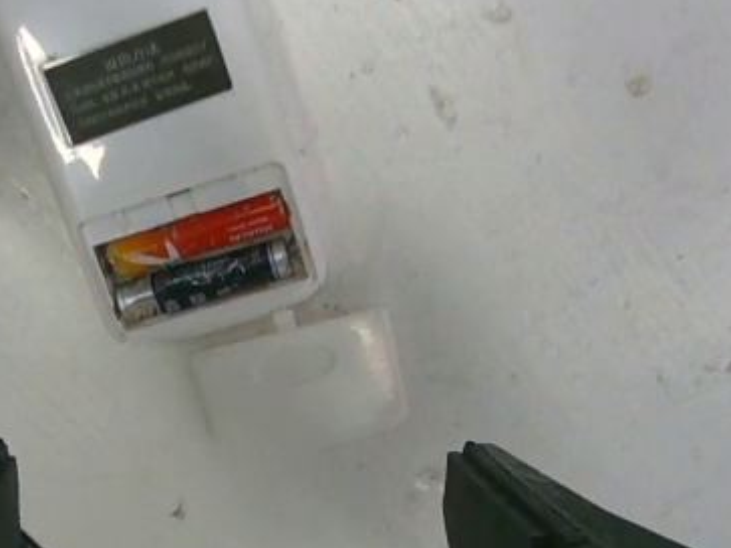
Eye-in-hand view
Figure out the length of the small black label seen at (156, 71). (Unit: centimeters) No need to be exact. At its longest, the small black label seen at (156, 71) measures roughly 4 cm.
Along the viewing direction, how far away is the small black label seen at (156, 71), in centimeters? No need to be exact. In this image, the depth of the small black label seen at (156, 71) is roughly 18 cm.
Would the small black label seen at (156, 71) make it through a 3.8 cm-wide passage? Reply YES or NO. YES.
